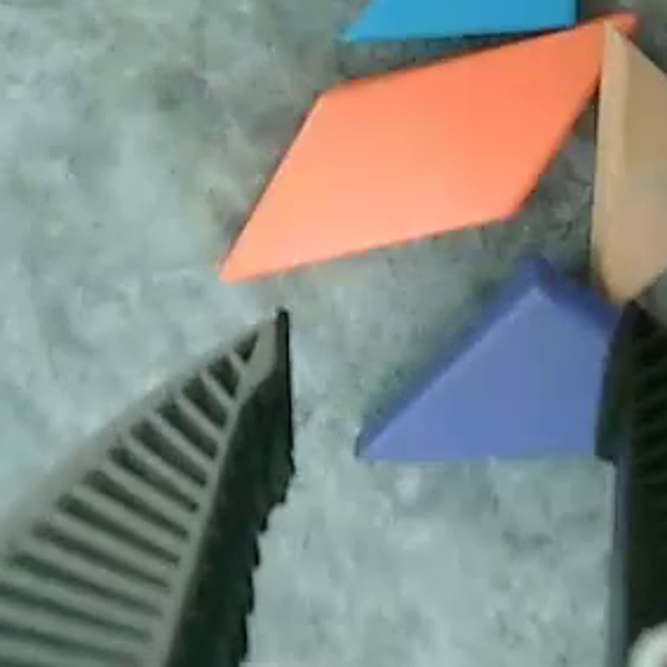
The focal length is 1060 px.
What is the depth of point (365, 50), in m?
0.171
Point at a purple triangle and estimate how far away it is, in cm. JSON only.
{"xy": [513, 393], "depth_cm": 17.0}
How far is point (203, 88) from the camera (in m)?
0.177
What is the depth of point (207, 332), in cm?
18.6
